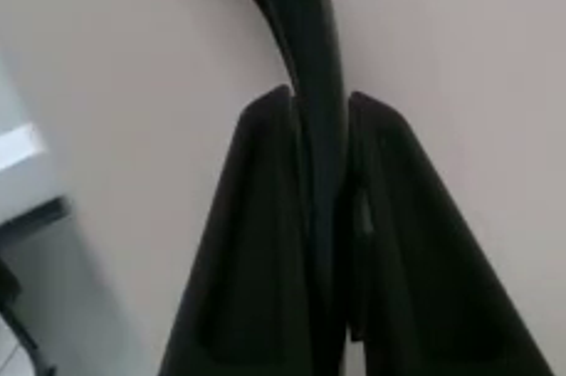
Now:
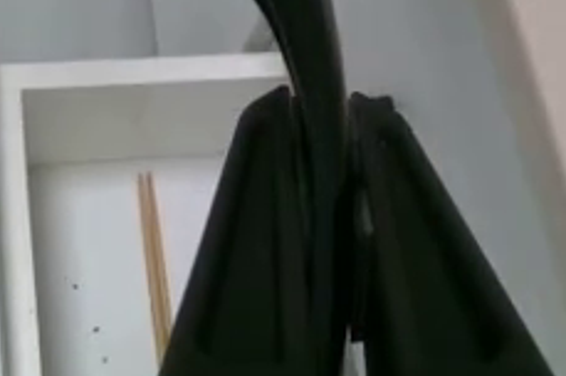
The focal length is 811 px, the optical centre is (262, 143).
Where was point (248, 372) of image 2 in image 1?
on the gripper
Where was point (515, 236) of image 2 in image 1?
out of view
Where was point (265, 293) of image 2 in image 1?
on the gripper
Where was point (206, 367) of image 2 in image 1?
on the gripper
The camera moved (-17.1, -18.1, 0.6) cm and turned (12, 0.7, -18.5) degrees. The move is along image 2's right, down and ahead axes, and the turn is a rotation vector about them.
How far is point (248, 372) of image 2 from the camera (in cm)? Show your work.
In image 1: it moves with the camera, so can't triangulate
Depth by eye ≈ 7.8 cm
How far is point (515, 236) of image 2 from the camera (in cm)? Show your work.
In image 1: out of view, so can't triangulate
Depth by eye ≈ 29.6 cm
